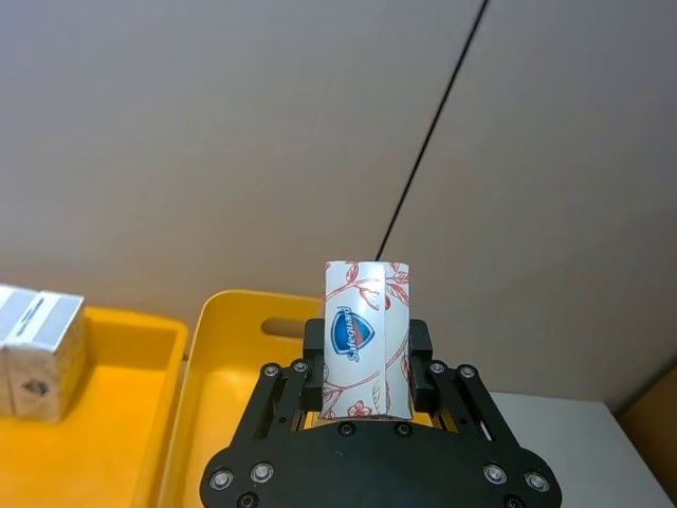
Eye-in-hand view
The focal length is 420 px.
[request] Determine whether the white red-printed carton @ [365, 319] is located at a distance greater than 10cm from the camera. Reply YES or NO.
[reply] YES
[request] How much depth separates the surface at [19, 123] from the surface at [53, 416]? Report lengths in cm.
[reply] 6.3
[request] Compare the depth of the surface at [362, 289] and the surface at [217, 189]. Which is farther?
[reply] surface at [217, 189]
